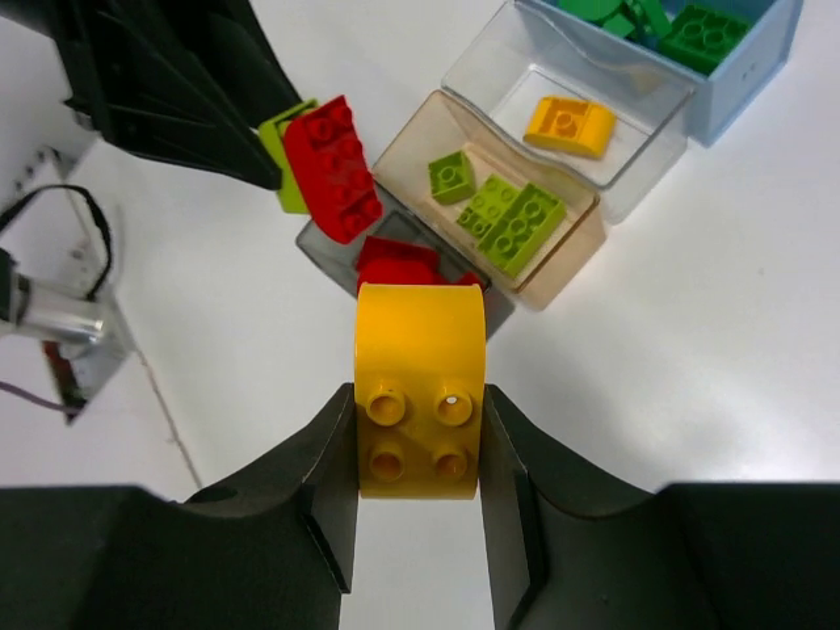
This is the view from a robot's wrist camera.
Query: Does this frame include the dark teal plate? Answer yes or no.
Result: no
